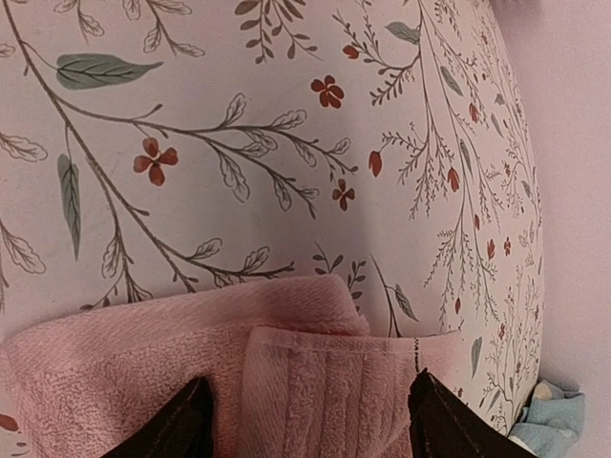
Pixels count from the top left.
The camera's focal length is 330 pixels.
The sideways correction needed to align the end effector with the blue towel at (548,420) is 287mm to the right.
The separation between the fingertips and the pink towel at (286,372) measures 11mm.
The up/down move of the end effector in its own frame that lines it up with the blue towel at (548,420) is 235mm down.
The fingertips would draw level with the blue towel at (548,420) after a forward move of 79mm.
